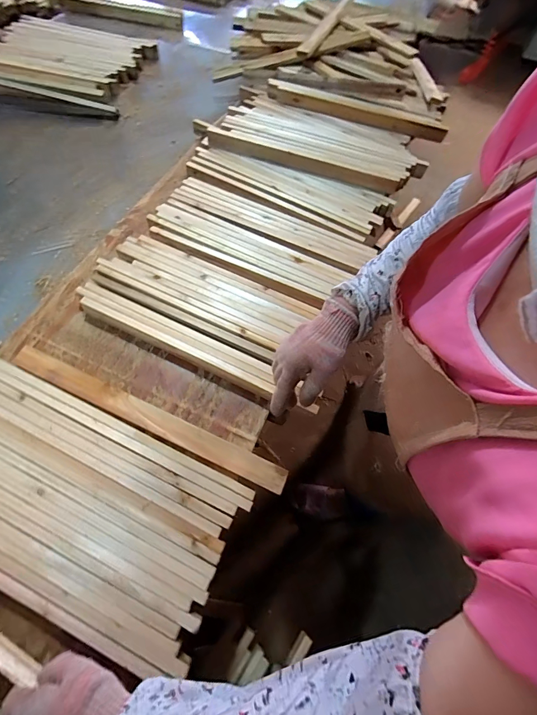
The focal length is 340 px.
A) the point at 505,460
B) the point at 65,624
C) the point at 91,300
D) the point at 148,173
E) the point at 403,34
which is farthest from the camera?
the point at 403,34

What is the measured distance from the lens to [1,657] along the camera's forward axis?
1.227ft

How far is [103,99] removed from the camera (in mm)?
977

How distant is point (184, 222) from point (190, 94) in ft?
1.919

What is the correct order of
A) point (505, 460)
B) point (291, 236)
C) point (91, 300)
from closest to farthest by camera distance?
point (505, 460), point (91, 300), point (291, 236)

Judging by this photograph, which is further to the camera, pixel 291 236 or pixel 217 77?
pixel 217 77

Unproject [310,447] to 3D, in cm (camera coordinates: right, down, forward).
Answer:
(14.8, 32.0, 127.7)

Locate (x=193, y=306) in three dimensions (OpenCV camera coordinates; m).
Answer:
(-0.146, -0.099, 0.646)

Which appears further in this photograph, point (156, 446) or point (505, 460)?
point (156, 446)

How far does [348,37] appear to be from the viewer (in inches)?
37.91

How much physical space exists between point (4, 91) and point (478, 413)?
4.704ft

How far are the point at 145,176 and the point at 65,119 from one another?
37.8 centimetres

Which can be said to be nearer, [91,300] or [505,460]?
[505,460]

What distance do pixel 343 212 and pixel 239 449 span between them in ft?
1.892

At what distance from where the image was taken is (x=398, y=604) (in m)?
1.084

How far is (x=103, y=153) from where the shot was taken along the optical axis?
2.978ft

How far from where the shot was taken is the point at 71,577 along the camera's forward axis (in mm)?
447

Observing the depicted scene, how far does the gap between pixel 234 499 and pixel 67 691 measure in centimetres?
25.6

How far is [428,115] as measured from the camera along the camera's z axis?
92.3cm

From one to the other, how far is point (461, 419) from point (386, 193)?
29.30 inches

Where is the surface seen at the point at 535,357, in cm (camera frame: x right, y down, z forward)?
(15.4, -0.1, 21.1)

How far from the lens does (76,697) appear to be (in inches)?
13.18

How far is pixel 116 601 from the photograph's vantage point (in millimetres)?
443
